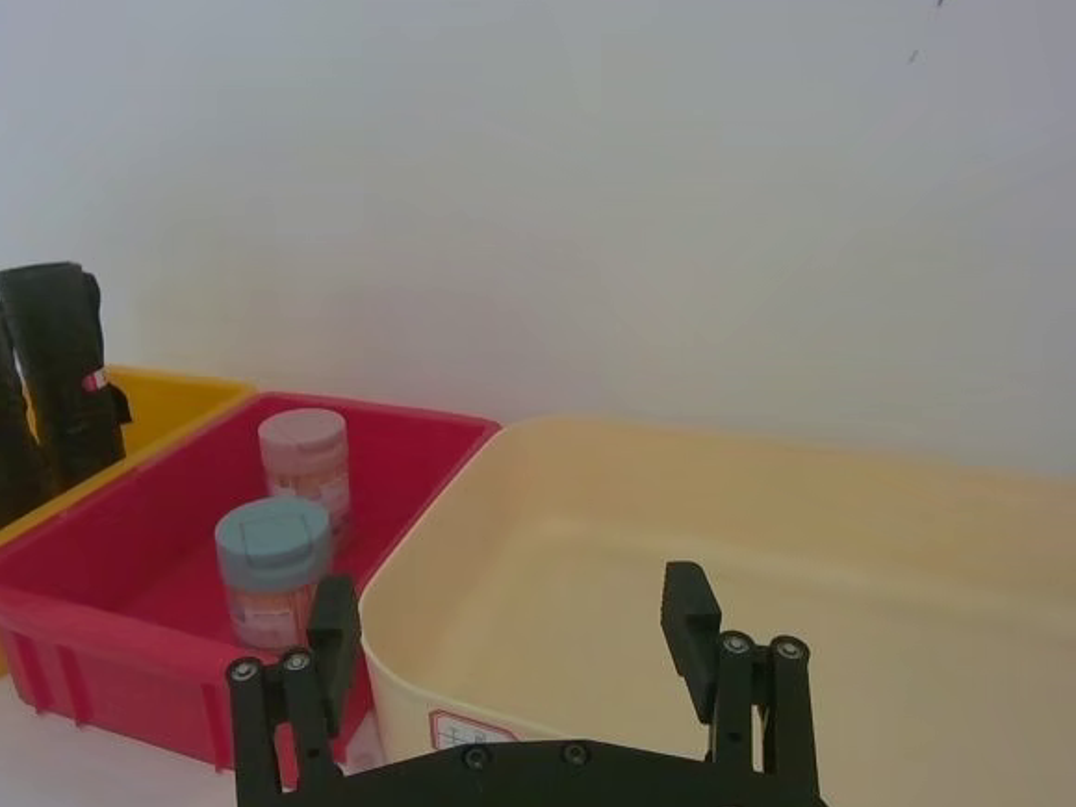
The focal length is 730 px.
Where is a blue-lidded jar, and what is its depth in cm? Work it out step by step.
Pixel: (273, 542)
Edges: (273, 498), (273, 650)
Span in pixels = 650 - 498 = 152 px
Real span ≈ 6.7 cm
Depth = focal length × real span / span in pixels = 730 × 6.7 / 152 = 32.2 cm
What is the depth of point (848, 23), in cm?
37.1
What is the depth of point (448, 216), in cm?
48.8
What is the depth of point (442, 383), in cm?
53.8
